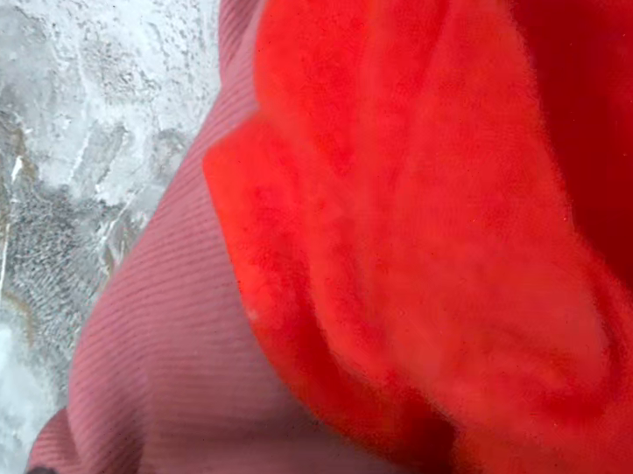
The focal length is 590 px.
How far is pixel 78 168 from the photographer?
0.543 ft

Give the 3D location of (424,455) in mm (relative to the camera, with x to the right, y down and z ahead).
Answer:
(12, 24, 76)

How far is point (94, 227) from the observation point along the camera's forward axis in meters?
0.161

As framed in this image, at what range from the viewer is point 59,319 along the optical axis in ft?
0.524

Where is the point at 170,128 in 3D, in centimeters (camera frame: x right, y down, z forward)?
(-4.2, -2.9, 16.0)

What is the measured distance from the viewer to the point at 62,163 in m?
0.167

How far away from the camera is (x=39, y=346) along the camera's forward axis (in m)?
0.160

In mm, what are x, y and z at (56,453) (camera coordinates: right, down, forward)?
(-52, 39, 114)

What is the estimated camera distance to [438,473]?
8.3 cm

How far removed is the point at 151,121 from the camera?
16.2 cm

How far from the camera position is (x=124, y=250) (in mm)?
158

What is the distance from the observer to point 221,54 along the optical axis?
5.90 inches
